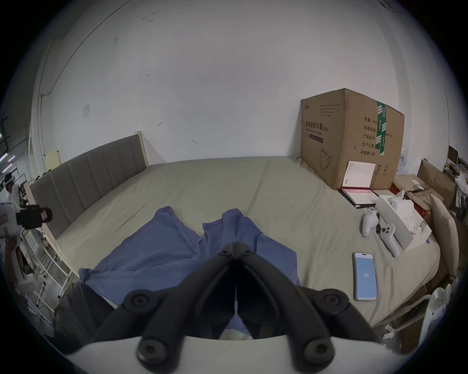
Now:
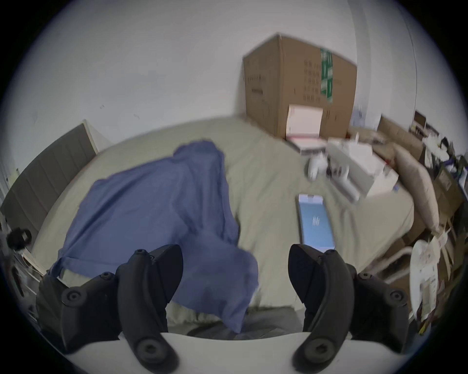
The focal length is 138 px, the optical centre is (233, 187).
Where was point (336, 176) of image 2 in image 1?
[384, 233]
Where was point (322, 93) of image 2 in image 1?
[376, 147]
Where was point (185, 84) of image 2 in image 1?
[245, 120]
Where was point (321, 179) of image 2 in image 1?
[372, 235]
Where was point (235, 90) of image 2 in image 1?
[292, 132]
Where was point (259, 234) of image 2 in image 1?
[325, 286]
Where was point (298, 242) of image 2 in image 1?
[352, 293]
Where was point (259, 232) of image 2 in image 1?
[325, 284]
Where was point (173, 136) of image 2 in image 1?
[234, 173]
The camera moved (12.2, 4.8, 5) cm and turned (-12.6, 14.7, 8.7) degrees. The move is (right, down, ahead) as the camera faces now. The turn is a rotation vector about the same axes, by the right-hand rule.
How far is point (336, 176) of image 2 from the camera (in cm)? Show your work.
Same point in image 1: (384, 233)
Lens distortion: too large to triangulate
Depth ≈ 35.5 cm
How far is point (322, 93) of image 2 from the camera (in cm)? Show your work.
Same point in image 1: (376, 147)
Lens distortion: too large to triangulate
Depth ≈ 48.3 cm
